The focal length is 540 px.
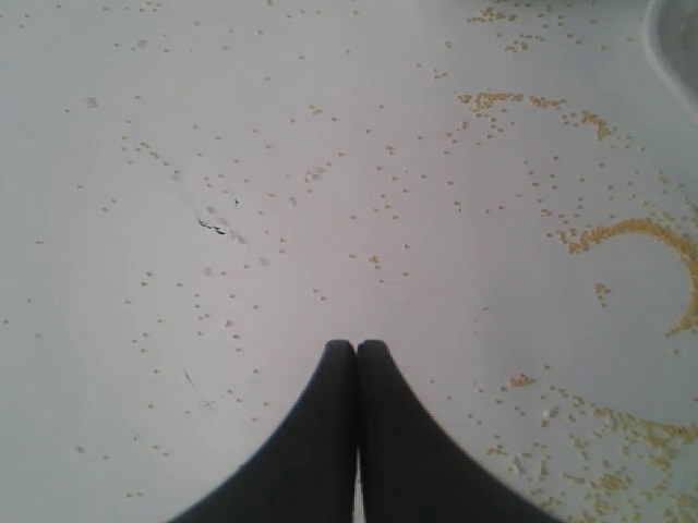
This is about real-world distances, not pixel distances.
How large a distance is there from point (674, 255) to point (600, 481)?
99 millimetres

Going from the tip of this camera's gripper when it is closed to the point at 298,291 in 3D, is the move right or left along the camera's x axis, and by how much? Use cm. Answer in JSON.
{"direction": "left", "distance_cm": 2.4}

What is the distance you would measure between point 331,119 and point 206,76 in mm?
65

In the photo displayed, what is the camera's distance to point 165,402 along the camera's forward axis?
0.809 ft

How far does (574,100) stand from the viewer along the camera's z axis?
0.788ft

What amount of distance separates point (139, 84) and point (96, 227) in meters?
0.07

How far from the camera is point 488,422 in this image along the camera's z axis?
9.08 inches

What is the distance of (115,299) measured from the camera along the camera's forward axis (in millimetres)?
253

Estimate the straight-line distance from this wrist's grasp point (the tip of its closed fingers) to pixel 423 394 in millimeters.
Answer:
125

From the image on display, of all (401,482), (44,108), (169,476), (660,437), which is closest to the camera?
(401,482)

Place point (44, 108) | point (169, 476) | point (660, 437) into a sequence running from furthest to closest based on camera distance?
1. point (44, 108)
2. point (169, 476)
3. point (660, 437)

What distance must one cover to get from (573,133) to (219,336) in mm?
183

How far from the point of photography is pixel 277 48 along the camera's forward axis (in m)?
0.26

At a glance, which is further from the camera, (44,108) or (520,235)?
(44,108)

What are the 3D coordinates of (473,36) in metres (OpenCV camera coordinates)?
(0.058, -0.092, 0.248)

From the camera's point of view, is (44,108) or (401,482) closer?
(401,482)

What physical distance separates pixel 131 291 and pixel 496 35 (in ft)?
0.68

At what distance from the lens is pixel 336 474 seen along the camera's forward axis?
0.227ft

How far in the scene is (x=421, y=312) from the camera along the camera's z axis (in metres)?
0.24

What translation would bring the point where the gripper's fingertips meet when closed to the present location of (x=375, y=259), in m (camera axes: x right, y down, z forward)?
(0.011, -0.022, 0.123)

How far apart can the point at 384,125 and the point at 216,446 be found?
0.16m

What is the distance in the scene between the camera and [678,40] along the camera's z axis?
9.19 inches

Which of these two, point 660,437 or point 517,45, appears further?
point 517,45

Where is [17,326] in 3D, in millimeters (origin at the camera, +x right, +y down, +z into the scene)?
(-157, 42, 258)

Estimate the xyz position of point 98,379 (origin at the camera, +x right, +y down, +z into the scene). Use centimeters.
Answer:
(-11.5, 6.6, 25.1)

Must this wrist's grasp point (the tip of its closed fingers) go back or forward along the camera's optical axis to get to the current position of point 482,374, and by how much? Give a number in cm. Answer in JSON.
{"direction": "forward", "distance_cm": 11.3}

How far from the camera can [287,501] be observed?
63 millimetres
